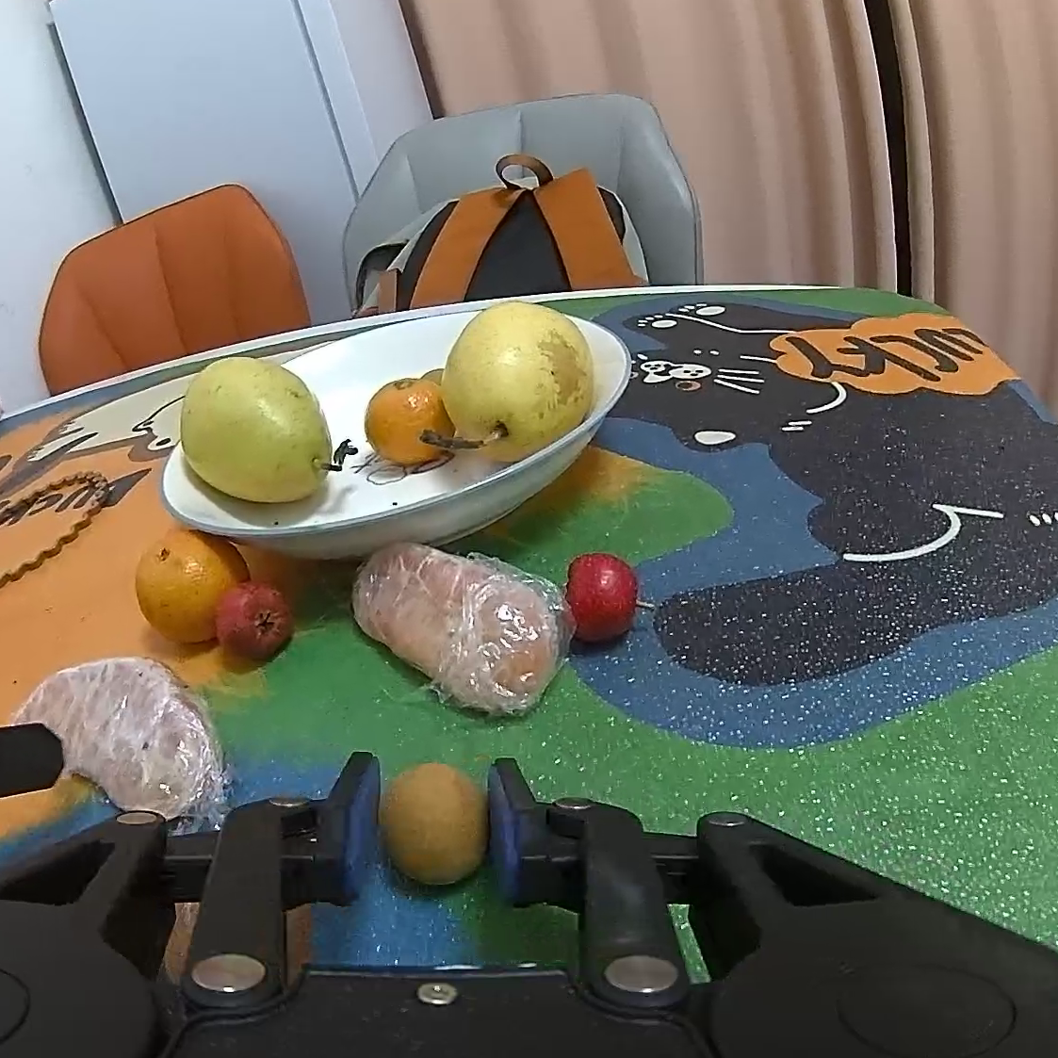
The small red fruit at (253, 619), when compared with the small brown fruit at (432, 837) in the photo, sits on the left.
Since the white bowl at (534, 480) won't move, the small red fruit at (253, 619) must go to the right in the image to meet it.
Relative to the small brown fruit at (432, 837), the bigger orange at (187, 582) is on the left in the image.
